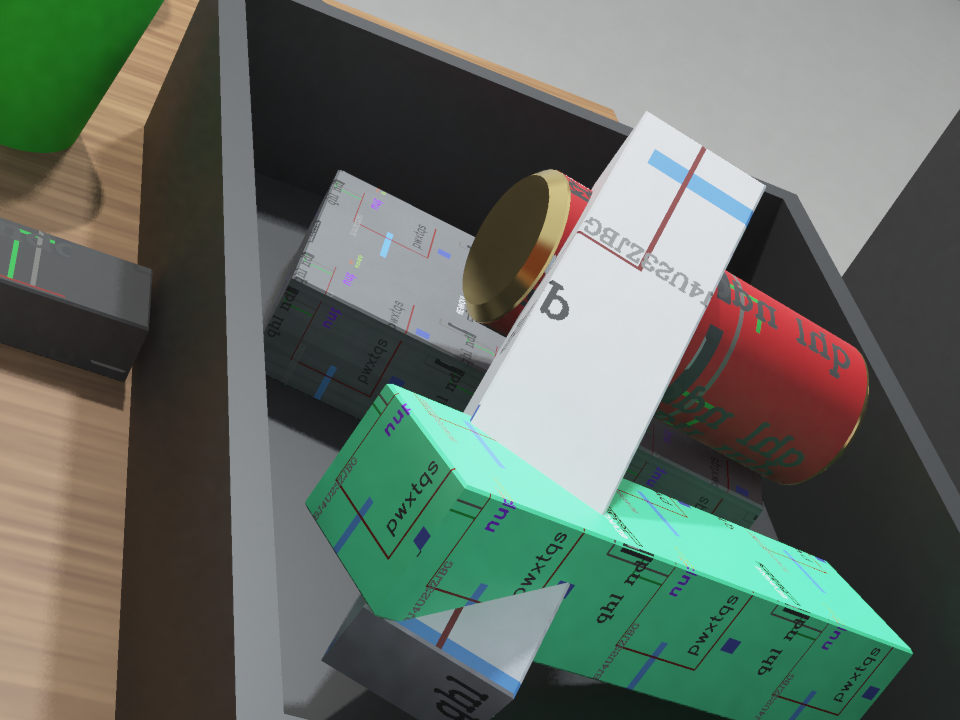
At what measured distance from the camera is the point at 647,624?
1.532 ft

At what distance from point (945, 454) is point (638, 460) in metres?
0.388

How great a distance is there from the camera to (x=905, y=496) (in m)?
0.591

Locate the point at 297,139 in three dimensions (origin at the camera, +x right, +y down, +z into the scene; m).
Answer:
(-0.071, -0.086, 0.682)

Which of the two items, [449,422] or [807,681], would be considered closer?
[449,422]

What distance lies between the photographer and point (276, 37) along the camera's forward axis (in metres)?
0.656

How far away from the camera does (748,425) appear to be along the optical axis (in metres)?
0.562

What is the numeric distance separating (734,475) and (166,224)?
20.7 cm

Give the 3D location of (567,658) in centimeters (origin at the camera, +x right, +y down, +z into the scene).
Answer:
(2.3, 7.8, 46.0)

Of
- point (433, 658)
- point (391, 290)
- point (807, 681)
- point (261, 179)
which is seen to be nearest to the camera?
point (433, 658)

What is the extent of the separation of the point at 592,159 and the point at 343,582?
10.03 inches

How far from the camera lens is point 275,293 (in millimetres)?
623

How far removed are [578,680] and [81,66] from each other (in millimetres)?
270

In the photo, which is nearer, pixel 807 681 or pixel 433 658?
pixel 433 658

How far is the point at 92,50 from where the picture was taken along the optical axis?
0.602 m

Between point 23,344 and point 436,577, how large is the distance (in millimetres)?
178

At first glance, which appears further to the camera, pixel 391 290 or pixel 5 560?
pixel 391 290

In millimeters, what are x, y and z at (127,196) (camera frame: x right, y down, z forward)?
(-127, -59, 634)

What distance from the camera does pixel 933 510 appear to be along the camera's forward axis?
575 millimetres

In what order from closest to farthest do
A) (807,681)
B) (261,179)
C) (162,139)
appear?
(807,681) → (162,139) → (261,179)

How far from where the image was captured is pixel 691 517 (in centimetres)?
50.9

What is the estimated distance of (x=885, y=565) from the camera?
0.589 meters

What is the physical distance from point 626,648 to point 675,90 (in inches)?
104.63
